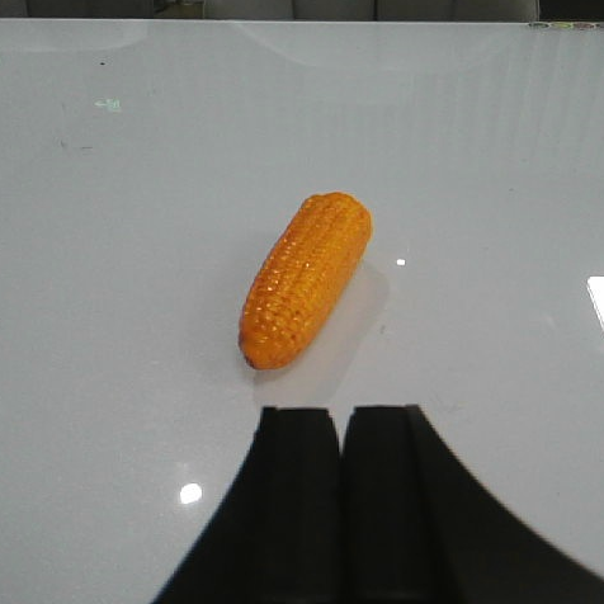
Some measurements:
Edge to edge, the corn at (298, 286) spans 45 millimetres.
